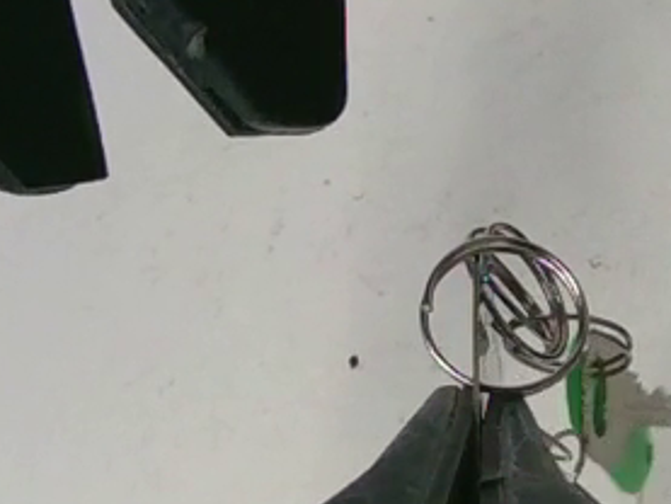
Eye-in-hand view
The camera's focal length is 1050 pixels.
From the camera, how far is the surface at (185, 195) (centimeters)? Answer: 65.1 centimeters.
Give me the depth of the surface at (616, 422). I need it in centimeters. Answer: 37.6 centimeters.
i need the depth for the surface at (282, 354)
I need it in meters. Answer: 0.521 meters.
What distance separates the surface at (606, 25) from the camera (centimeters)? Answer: 48.7 centimeters.
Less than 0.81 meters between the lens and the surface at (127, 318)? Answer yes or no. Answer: Yes.
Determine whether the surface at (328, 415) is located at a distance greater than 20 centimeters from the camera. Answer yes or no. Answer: Yes.
